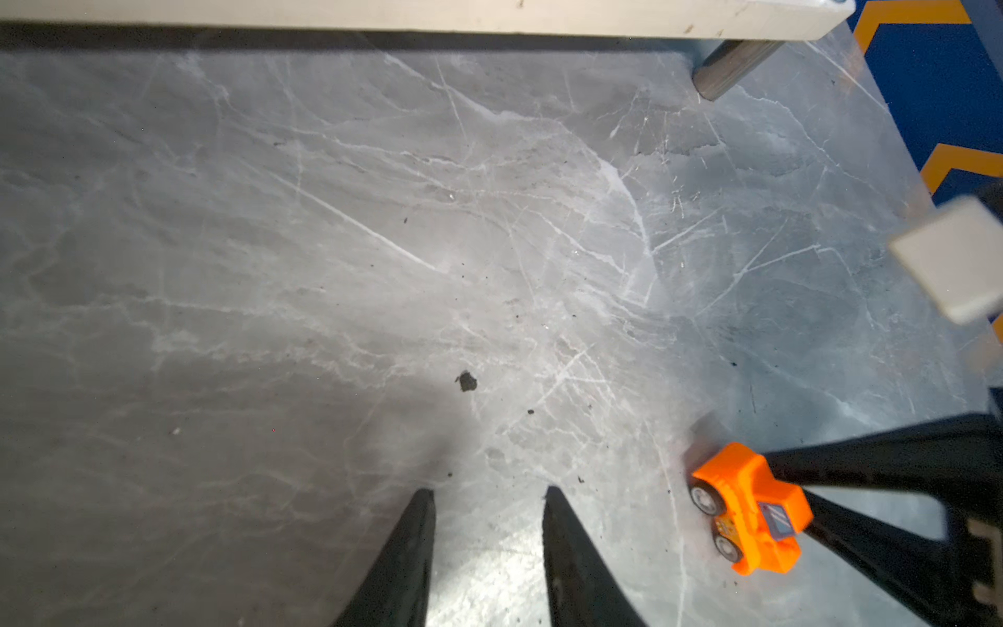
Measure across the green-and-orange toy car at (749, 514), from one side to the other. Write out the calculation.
Physical size: about 4.0 cm
Edge pixels: (714, 542), (789, 483)
Apparent size = sqrt((789 - 714)^2 + (542 - 483)^2) = 95 px
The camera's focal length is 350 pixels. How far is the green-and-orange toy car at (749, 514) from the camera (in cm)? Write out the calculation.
Depth = focal length * physical size / apparent size = 350 * 4.0 / 95 = 14.7 cm
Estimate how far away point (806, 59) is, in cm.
29.6
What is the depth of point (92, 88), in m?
0.11
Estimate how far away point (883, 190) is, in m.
0.30
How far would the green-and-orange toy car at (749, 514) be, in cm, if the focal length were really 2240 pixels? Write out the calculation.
Depth = focal length * physical size / apparent size = 2240 * 4.0 / 95 = 94.3 cm
